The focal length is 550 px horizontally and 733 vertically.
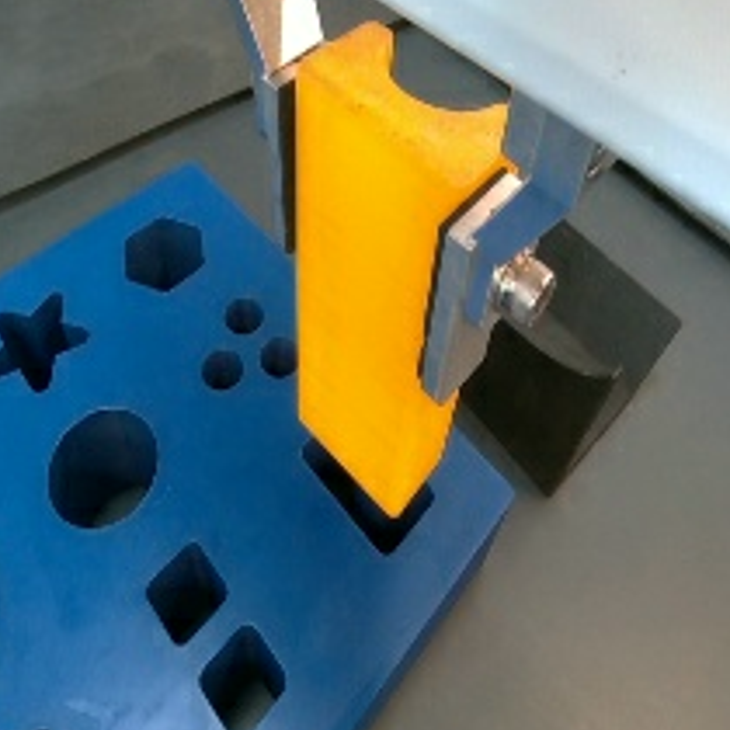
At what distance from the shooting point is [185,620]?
0.226m

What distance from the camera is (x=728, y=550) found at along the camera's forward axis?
0.923 ft

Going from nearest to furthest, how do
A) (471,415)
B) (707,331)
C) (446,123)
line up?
(446,123), (471,415), (707,331)

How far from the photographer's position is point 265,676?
0.691 ft

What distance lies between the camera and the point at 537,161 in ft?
0.310

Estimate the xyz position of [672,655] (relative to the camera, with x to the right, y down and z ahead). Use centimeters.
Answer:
(14.1, 10.0, 25.1)

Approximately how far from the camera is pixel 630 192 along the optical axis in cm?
42.9

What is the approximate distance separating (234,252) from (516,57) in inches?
8.62

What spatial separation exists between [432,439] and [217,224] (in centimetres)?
17.3

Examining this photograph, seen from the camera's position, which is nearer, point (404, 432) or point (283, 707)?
point (404, 432)

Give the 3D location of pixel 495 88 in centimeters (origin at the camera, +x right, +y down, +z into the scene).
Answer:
(11.3, -18.1, 48.8)

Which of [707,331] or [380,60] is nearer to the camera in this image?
[380,60]

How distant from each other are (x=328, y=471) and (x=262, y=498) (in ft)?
0.169

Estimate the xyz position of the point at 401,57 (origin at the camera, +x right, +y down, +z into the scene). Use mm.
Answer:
(32, -206, 498)

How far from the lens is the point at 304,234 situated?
0.147 metres

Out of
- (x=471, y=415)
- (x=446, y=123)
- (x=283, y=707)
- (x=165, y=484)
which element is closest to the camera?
(x=446, y=123)

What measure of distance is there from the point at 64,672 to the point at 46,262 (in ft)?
0.522

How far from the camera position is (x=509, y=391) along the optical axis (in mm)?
282

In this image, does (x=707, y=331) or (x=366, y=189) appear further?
(x=707, y=331)

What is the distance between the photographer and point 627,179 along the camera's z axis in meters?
0.438

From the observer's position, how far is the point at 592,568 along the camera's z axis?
269 millimetres

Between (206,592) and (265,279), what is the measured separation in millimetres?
117

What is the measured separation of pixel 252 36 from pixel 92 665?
157mm
